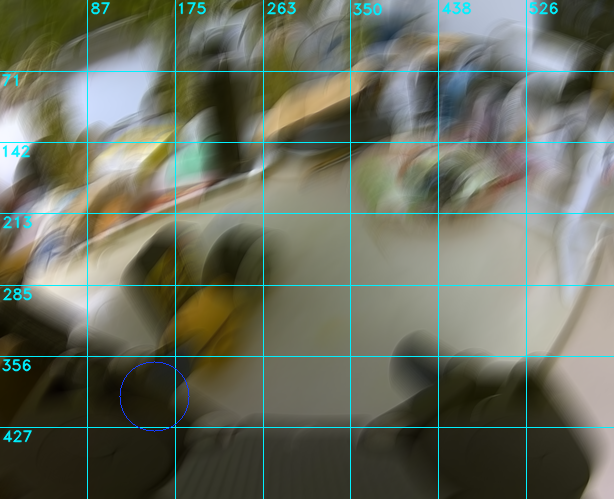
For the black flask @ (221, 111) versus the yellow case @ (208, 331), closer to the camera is the yellow case.
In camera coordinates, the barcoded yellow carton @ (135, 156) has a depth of 388 millimetres.
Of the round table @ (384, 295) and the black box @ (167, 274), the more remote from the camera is the round table.
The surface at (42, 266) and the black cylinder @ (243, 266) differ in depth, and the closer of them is the black cylinder @ (243, 266).
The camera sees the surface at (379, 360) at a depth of 239 millimetres.
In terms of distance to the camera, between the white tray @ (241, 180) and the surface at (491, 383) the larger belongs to the white tray @ (241, 180).
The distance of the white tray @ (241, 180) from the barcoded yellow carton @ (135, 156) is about 170 millimetres.
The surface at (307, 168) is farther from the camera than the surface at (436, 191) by 144 millimetres.
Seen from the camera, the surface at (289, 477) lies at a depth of 41 millimetres.
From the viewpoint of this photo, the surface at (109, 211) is 361 millimetres away.
